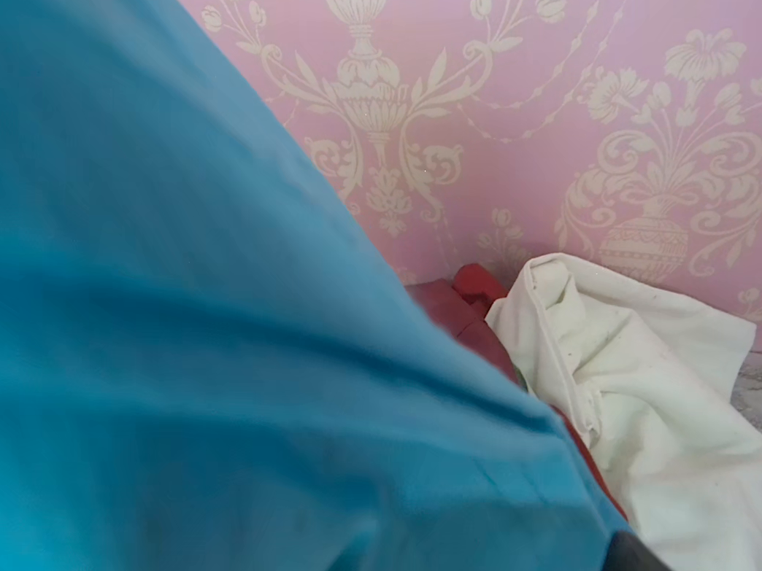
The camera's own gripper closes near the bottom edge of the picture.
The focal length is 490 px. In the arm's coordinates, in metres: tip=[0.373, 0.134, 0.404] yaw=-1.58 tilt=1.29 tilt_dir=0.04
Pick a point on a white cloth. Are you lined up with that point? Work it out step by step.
White cloth: pixel (629, 354)
Spot straight below the gripper: below the image
Gap right in the image ≈ 0.183 m
Gap up in the image ≈ 0.222 m
Image right, in the arm's axes = (cos(yaw), sin(yaw)) = (cos(-1.58), sin(-1.58)) = (-0.009, -1.000)
Image up, in the arm's axes = (-sin(yaw), cos(yaw)) = (1.000, -0.009)
Move = gap right × image right + gap up × image up = 0.183 × (-0.009, -1.000) + 0.222 × (1.000, -0.009) = (0.220, -0.185) m
Goal = tip + move = (0.373, 0.134) + (0.220, -0.185) = (0.593, -0.051) m
Length of the move = √(0.220² + (-0.185)²) = 0.287 m
Lined up (within 0.02 m)? 0.287 ≥ 0.02, so no
